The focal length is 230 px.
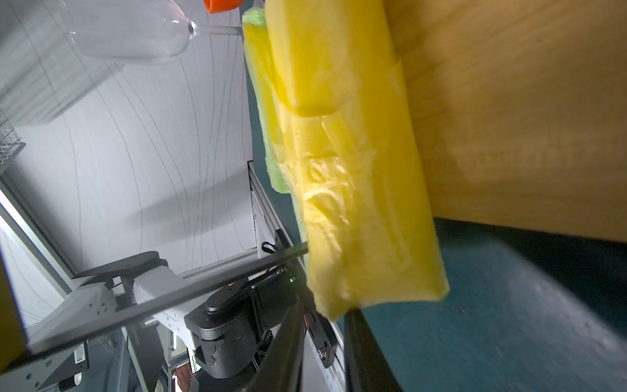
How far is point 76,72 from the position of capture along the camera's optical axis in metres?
0.359

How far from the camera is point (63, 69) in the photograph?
35.1cm

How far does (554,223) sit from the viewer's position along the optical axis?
0.073 m

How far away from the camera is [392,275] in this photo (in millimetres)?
86

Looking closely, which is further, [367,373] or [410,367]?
[410,367]

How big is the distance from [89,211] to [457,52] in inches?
25.42

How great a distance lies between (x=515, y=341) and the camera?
0.307ft

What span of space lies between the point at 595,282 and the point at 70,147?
2.021 ft

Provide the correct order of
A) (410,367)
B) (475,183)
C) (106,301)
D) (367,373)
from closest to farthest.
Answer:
(367,373)
(475,183)
(410,367)
(106,301)

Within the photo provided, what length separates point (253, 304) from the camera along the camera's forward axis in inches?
11.90

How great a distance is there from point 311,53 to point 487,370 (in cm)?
14.8

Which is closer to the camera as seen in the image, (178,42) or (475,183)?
(475,183)

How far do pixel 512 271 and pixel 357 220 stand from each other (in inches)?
2.47

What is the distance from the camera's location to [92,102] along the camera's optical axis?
38.6 centimetres

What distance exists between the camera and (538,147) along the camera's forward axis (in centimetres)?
6.9

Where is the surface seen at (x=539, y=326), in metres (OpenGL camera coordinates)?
(0.082, -0.044, -0.085)

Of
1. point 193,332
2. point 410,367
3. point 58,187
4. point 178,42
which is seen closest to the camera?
point 410,367

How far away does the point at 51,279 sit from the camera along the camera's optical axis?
47.9 centimetres

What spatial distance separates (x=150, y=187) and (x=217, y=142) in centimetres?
16.8

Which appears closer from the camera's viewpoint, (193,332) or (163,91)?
(193,332)

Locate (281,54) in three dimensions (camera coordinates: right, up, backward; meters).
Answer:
(-0.013, 0.053, -0.092)

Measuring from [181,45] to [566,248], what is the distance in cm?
34.9

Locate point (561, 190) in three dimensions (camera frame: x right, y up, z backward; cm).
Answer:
(7.5, 0.2, -6.9)
